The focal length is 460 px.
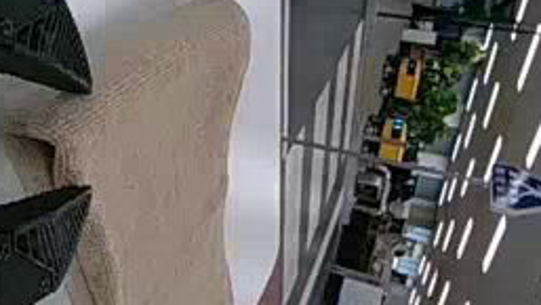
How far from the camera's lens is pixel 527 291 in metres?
5.97

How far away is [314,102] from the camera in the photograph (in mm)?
4647

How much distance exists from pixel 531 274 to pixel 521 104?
3.66 metres

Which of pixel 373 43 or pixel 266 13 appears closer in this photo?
pixel 266 13

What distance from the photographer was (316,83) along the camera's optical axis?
4.56 m

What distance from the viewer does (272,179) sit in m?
0.63

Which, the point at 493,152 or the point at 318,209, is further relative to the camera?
the point at 493,152

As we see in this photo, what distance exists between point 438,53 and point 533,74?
5.16m

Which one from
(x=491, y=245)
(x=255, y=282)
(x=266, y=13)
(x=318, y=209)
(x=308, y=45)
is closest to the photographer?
(x=266, y=13)

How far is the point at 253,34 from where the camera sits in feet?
1.52

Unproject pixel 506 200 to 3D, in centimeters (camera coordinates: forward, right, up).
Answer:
(302.6, 152.3, -31.2)

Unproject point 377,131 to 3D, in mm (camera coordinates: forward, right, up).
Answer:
(8792, 2031, 407)

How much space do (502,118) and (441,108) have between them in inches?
60.82

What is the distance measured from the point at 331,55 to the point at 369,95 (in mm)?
3922

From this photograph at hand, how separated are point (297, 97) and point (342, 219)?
17.282ft

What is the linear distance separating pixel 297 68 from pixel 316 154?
1639mm

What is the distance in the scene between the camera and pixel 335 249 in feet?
29.99

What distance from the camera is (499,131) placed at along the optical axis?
9.68 meters

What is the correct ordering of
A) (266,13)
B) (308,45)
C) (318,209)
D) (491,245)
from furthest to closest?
(491,245)
(318,209)
(308,45)
(266,13)

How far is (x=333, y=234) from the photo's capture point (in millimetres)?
8118

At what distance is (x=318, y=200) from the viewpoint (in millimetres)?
5998

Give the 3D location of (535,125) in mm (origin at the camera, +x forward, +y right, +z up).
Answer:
(7116, 4044, 423)
